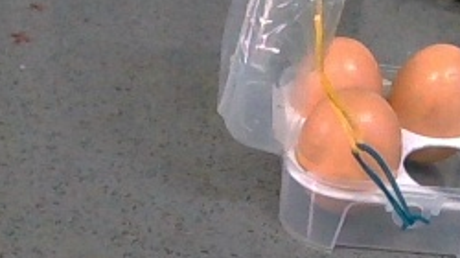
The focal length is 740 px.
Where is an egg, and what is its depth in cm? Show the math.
Location: (437, 94)
Endpoints: (418, 53), (459, 136)
Size in pixels = √((459 - 418)² + (136 - 53)²) = 93 px
Actual size ≈ 4.2 cm
Distance = focal length · actual size / size in pixels = 740 · 4.2 / 93 = 33.4 cm
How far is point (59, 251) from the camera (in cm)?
30.2
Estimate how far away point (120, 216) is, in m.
0.323
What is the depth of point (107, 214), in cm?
32.4
